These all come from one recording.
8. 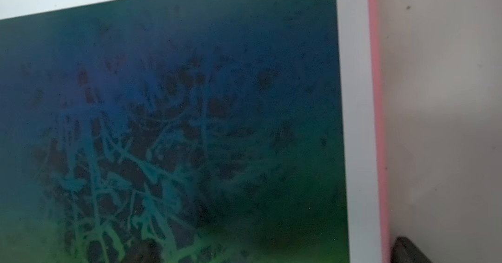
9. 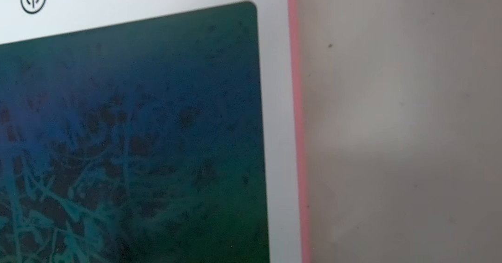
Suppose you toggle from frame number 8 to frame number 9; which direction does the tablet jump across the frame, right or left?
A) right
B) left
B)
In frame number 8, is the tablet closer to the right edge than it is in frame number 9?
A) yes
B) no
A)
